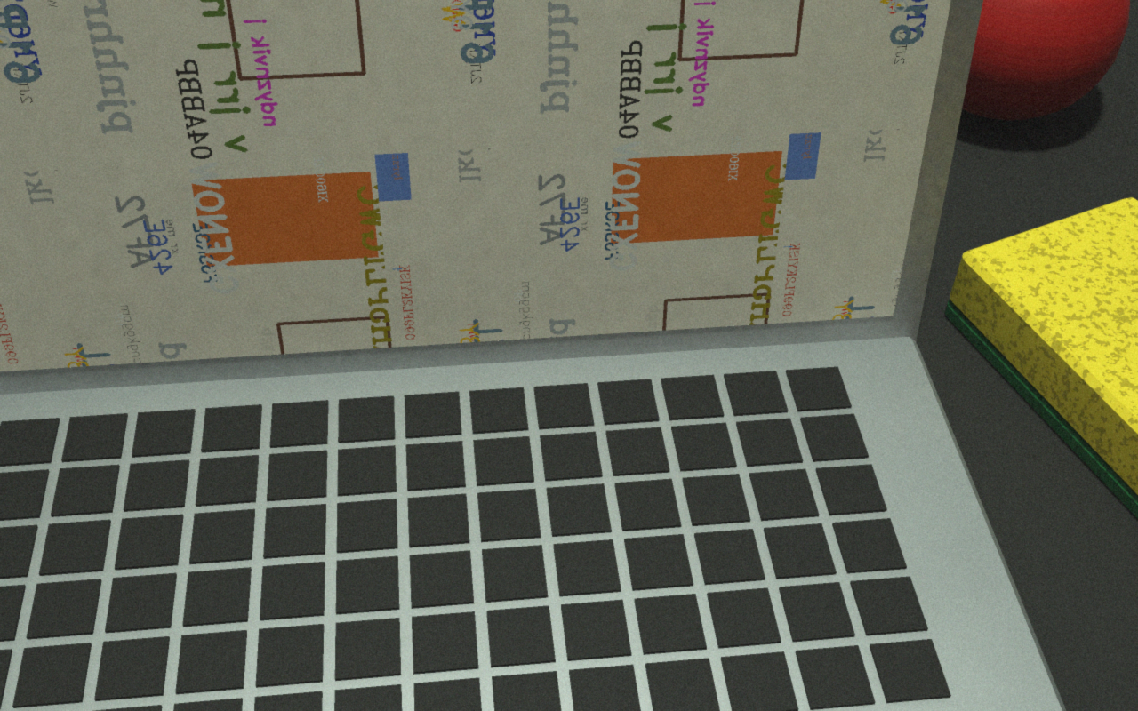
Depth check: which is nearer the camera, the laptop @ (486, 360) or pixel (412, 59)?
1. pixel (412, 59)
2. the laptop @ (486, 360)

1. pixel (412, 59)

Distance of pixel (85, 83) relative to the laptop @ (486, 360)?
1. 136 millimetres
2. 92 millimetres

1. 136 millimetres

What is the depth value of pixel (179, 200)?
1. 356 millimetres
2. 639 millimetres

1. 356 millimetres

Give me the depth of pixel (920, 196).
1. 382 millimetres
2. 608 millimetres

1. 382 millimetres

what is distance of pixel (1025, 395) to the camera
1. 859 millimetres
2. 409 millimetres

2. 409 millimetres

